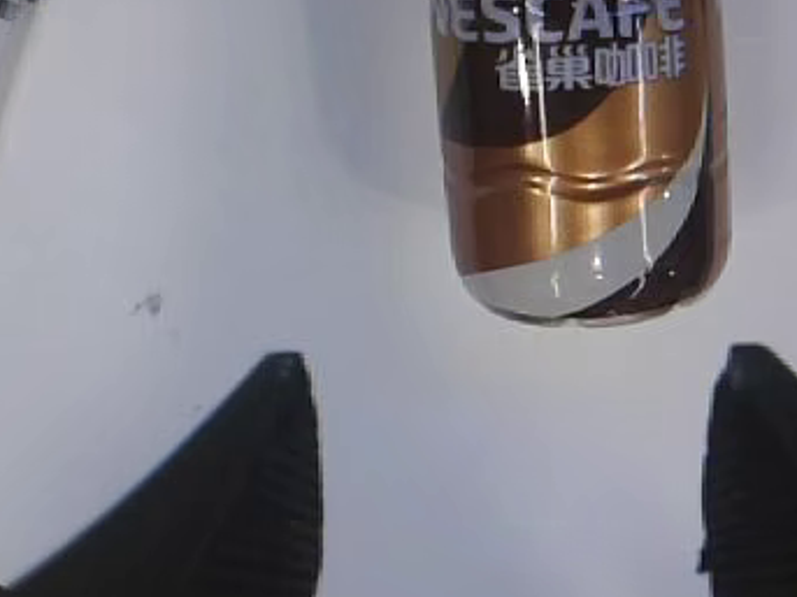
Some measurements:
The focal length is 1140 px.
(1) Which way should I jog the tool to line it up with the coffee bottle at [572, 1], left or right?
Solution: Hmm, right.
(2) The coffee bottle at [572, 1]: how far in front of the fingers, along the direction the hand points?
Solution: 3.6 inches.
